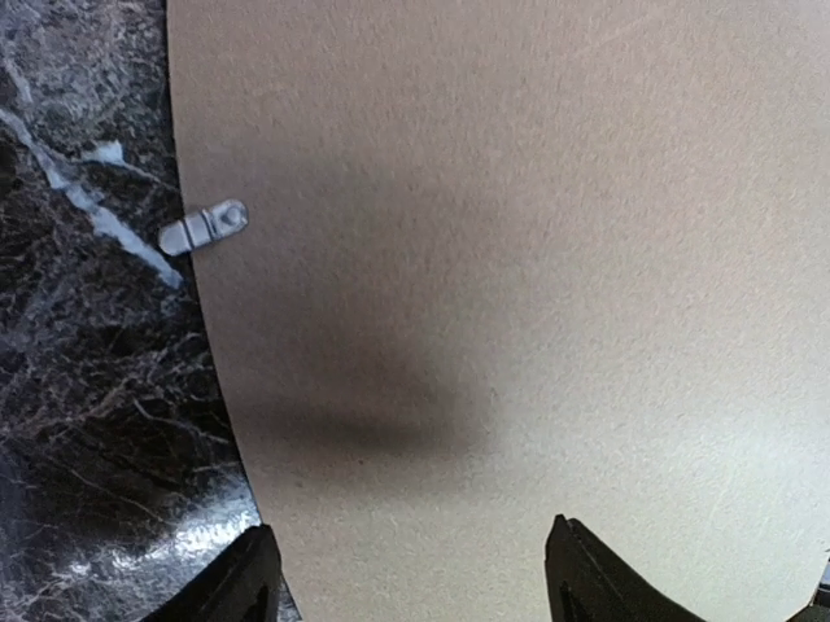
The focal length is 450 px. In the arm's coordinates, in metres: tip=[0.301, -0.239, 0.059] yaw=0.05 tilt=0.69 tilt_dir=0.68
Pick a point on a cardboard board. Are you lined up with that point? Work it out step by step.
Cardboard board: pixel (520, 292)
Where the gripper would land if it went straight down: (343, 492)
Gap right in the image ≈ 0.050 m
Gap up in the image ≈ 0.058 m
Image right, in the arm's axes = (cos(yaw), sin(yaw)) = (cos(0.05), sin(0.05)) = (0.999, 0.050)
Image up, in the arm's axes = (-sin(yaw), cos(yaw)) = (-0.050, 0.999)
Move = gap right × image right + gap up × image up = 0.050 × (0.999, 0.050) + 0.058 × (-0.050, 0.999) = (0.047, 0.060) m
New position = tip + move = (0.301, -0.239) + (0.047, 0.060) = (0.348, -0.179) m
Length of the move = √(0.047² + 0.060²) = 0.076 m
Lined up (within 0.02 m)? 0.076 ≥ 0.02, so no
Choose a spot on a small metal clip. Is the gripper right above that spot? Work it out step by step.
Small metal clip: pixel (221, 220)
Where the gripper would land if it went straight down: (343, 492)
Gap right in the image ≈ -0.030 m
Gap up in the image ≈ 0.079 m
Image right, in the arm's axes = (cos(yaw), sin(yaw)) = (cos(0.05), sin(0.05)) = (0.999, 0.050)
Image up, in the arm's axes = (-sin(yaw), cos(yaw)) = (-0.050, 0.999)
Move = gap right × image right + gap up × image up = -0.030 × (0.999, 0.050) + 0.079 × (-0.050, 0.999) = (-0.034, 0.077) m
New position = tip + move = (0.301, -0.239) + (-0.034, 0.077) = (0.267, -0.162) m
Length of the move = √((-0.034)² + 0.077²) = 0.084 m
Lined up (within 0.02 m)? 0.084 ≥ 0.02, so no
